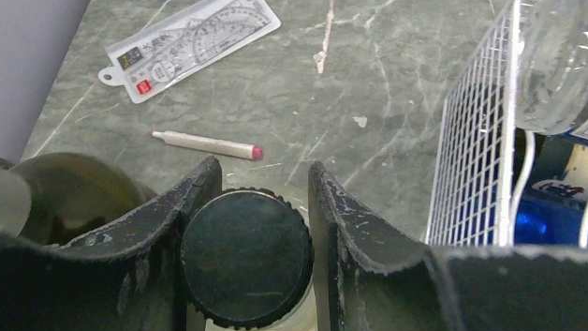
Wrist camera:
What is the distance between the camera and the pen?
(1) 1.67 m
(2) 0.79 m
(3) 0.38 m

(3) 0.38 m

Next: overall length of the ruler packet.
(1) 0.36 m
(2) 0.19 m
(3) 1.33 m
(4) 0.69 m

(2) 0.19 m

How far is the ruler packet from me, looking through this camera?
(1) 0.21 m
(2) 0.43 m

(2) 0.43 m

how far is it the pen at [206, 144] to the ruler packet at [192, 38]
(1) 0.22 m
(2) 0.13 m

(2) 0.13 m

